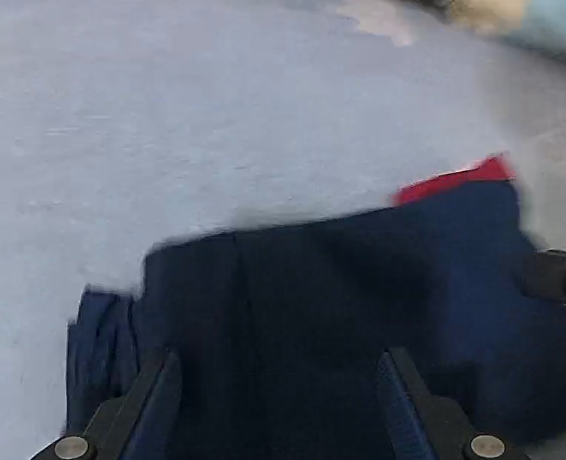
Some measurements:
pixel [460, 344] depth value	17.3 cm
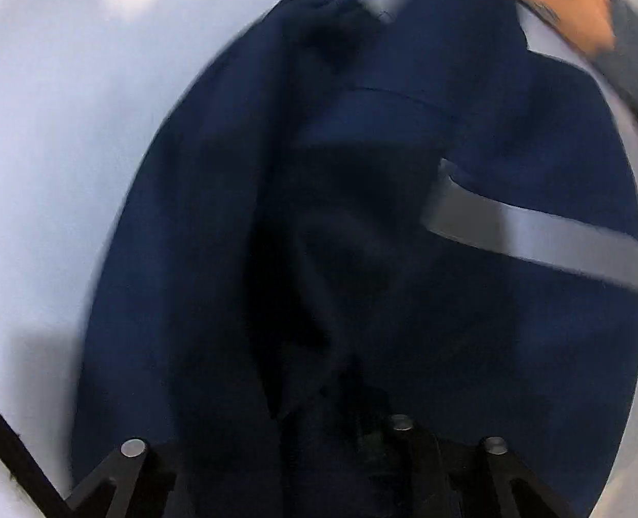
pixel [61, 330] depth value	12.5 cm
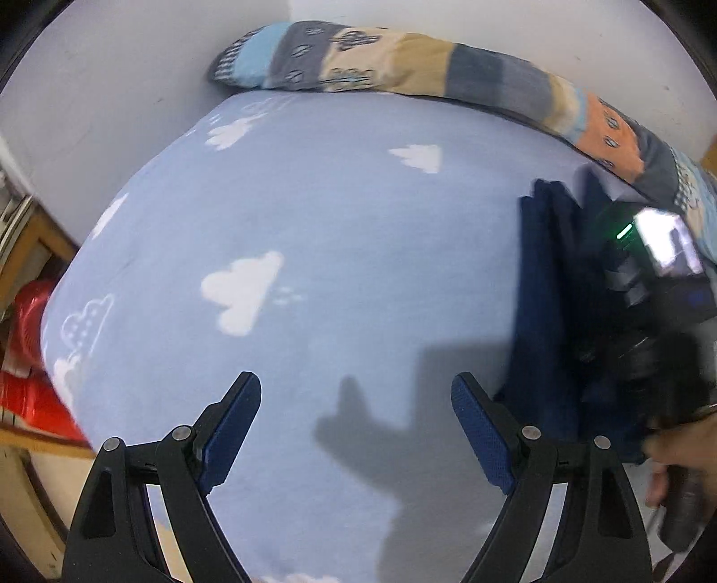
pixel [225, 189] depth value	32.8 cm
